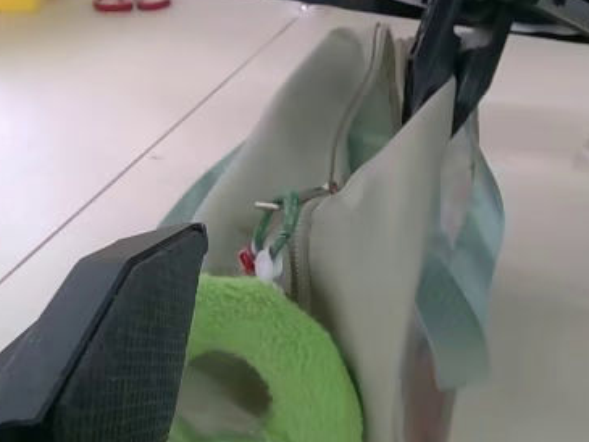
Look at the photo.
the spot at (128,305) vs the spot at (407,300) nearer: spot at (128,305)
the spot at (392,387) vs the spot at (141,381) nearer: spot at (141,381)
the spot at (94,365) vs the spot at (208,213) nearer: spot at (94,365)
